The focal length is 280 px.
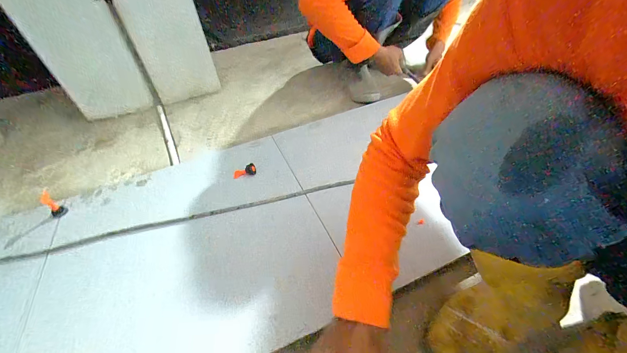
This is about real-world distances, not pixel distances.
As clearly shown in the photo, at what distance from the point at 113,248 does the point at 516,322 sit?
31.70 inches

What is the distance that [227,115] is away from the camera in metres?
1.277

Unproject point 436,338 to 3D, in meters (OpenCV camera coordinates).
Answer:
(0.207, 0.273, 0.466)

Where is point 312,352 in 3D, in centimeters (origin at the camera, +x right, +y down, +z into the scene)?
(-0.2, 30.2, 47.3)

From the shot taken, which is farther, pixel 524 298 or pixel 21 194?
pixel 21 194

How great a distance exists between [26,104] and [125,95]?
0.293 meters

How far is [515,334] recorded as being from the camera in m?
0.431

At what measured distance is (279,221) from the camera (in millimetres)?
698

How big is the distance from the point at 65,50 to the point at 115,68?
0.138 m

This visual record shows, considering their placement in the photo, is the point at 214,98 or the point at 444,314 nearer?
the point at 444,314

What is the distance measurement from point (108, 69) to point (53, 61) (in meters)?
0.159

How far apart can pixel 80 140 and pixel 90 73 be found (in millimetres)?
250

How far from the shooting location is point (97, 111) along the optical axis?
113.6 cm

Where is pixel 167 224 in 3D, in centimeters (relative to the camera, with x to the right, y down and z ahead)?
(-36.0, 11.8, 67.8)

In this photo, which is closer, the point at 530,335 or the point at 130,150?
the point at 530,335

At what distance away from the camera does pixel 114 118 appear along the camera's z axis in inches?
46.19

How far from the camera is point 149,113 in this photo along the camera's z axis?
1.178 metres

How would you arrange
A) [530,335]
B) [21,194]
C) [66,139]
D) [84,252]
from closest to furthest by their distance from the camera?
[530,335] < [84,252] < [21,194] < [66,139]

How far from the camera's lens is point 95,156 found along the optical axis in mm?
1041

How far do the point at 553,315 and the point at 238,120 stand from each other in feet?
4.065

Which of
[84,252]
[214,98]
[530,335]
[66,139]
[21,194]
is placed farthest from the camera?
[214,98]

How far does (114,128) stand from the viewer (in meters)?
1.104

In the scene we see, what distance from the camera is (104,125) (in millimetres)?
1086
